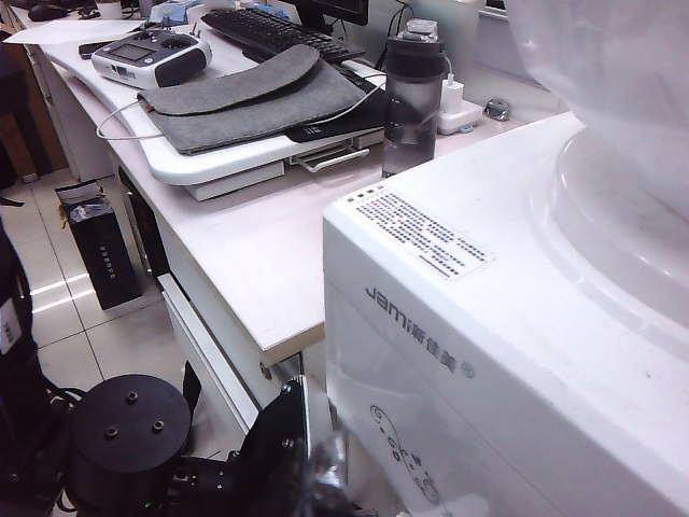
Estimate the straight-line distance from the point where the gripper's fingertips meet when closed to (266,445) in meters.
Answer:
0.249

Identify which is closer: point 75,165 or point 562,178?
point 562,178

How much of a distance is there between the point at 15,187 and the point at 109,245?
41.92 inches

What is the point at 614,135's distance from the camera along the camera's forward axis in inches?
6.44

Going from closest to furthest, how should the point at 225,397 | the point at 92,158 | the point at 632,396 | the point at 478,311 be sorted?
the point at 632,396 → the point at 478,311 → the point at 225,397 → the point at 92,158

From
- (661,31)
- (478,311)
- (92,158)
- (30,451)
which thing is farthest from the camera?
(92,158)

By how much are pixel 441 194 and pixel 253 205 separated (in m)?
0.425

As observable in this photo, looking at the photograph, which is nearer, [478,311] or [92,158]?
[478,311]

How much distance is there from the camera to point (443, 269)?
0.675 feet

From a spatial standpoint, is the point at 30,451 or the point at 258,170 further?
the point at 258,170

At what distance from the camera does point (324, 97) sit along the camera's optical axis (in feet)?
2.350

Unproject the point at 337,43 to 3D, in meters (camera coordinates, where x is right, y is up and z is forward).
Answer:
(-0.025, 0.399, 0.919)

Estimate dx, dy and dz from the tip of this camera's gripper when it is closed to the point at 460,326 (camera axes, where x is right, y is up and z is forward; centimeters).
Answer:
(5.1, 1.1, 9.0)

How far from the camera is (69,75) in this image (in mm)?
1003

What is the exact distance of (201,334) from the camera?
0.694 metres

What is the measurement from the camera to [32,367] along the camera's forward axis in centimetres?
26.7

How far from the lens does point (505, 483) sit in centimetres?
19.2

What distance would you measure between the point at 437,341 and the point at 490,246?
5.1cm

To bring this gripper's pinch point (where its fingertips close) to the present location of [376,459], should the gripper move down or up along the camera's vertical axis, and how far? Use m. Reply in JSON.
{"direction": "down", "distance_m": 0.083}

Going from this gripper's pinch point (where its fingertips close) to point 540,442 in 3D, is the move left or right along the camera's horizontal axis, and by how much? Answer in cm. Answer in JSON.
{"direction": "right", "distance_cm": 7.4}

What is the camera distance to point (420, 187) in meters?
0.256

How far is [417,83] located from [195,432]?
1.003 metres

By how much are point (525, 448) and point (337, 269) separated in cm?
12.1

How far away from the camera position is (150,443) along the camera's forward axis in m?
0.272

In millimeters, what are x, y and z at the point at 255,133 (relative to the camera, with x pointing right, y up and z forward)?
(-126, 164, 650)

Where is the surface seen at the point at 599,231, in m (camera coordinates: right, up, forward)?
(0.101, 0.011, 0.200)

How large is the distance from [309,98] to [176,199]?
0.243 metres
